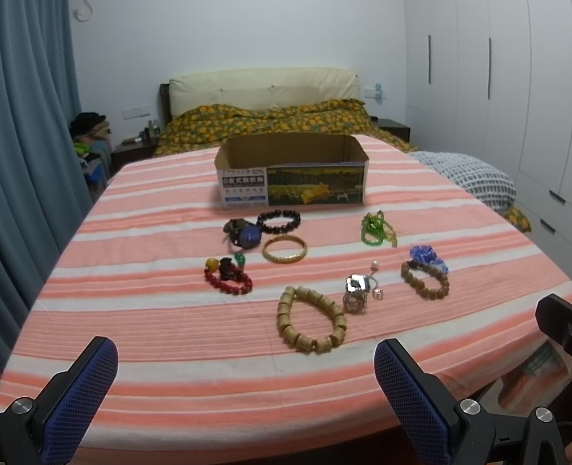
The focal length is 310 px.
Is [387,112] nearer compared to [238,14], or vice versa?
[238,14]

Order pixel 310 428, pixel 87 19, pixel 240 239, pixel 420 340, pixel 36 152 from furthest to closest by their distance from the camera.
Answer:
pixel 87 19 → pixel 36 152 → pixel 240 239 → pixel 420 340 → pixel 310 428

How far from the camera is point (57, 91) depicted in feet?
5.708

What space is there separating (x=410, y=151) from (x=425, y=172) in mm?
1241

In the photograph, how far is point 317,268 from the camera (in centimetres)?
42.5

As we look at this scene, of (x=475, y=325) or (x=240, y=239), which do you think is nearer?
(x=475, y=325)

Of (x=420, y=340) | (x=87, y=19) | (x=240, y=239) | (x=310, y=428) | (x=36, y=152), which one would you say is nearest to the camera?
(x=310, y=428)

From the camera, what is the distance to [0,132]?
1.030 m

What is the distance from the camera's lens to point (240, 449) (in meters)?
0.219

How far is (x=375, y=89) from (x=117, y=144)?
2580 millimetres

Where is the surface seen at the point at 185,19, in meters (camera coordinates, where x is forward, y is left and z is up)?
(2.075, 0.776, 1.859)

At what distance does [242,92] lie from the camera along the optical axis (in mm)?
2367

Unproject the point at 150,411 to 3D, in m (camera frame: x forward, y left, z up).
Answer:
(0.229, 0.121, -0.167)

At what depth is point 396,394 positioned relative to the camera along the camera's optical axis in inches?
3.64

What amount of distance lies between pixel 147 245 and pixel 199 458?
0.357 m

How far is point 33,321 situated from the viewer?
0.307 metres

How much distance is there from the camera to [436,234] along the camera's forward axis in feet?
1.634

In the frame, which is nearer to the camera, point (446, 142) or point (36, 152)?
point (36, 152)

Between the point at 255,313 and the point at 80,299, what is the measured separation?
0.251 metres

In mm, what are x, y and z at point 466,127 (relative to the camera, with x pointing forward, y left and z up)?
(2136, -1527, 882)

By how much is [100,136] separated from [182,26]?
1207mm

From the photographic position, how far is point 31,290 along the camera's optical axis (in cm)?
121.7

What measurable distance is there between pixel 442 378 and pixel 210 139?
86.48 inches
